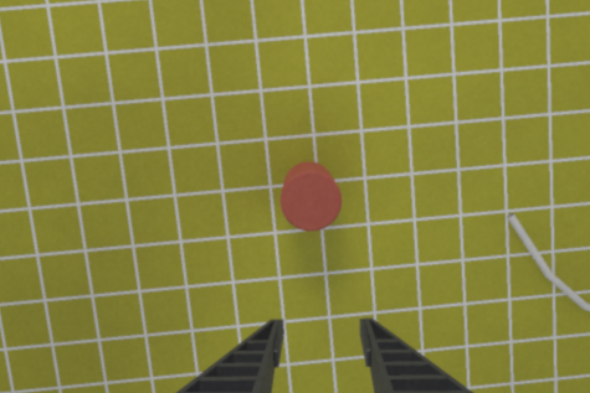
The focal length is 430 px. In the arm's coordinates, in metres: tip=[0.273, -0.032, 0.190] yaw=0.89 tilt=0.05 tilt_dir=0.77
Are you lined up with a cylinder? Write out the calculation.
Cylinder: pixel (309, 197)
Going straight down, the gripper lands at: (309, 217)
Error right in the image: about -0.001 m
Error up in the image: about 0.025 m
Image right, in the arm's axes = (cos(yaw), sin(yaw)) = (cos(0.89), sin(0.89)) = (0.629, 0.777)
Image up, in the arm's axes = (-sin(yaw), cos(yaw)) = (-0.777, 0.629)
Move = error right * image right + error up * image up = -0.001 * (0.629, 0.777) + 0.025 * (-0.777, 0.629) = (-0.020, 0.015) m
Goal = tip + move = (0.273, -0.032) + (-0.020, 0.015) = (0.253, -0.017) m
Length of the move = sqrt((-0.020)^2 + 0.015^2) = 0.025 m
Lined up (within 0.02 m)? 0.025 >= 0.02, so no
